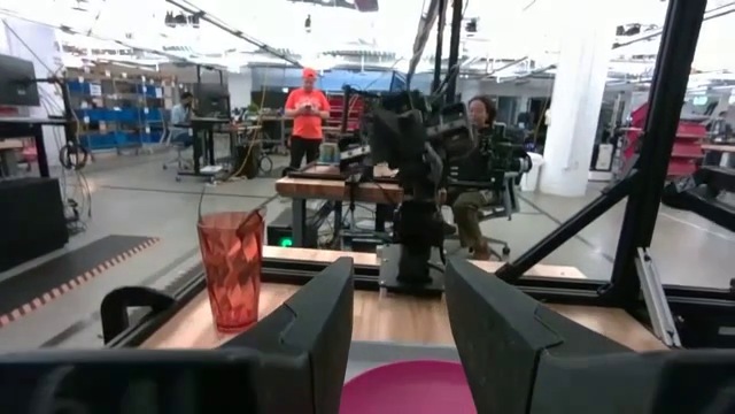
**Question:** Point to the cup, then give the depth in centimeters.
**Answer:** <230, 270>, 49.9 centimeters

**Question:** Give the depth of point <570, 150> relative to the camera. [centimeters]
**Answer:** 452.4

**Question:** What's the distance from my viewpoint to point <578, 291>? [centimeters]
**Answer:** 64.4

